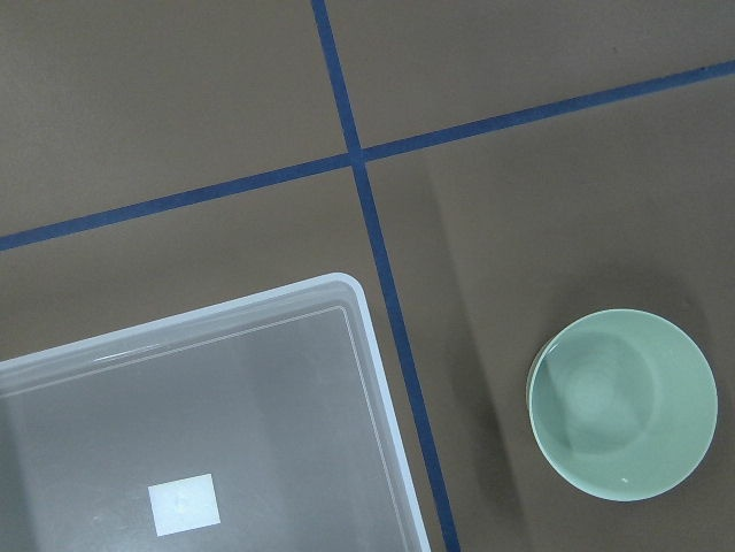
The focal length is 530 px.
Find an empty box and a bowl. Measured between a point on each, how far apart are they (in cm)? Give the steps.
Empty box: at (230, 390), depth ≈ 37.3 cm
Bowl: at (623, 401), depth ≈ 37.6 cm
Offset in the image plane ≈ 27.6 cm
Depth offset = 37.6 - 37.3 = 0.3 cm
Straight-line distance = √(offset in the image plane² + depth offset²) = √(27.6² + 0.3²) = 27.6 cm
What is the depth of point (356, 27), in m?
0.389
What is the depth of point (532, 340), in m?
0.379
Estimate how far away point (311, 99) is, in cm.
38.6
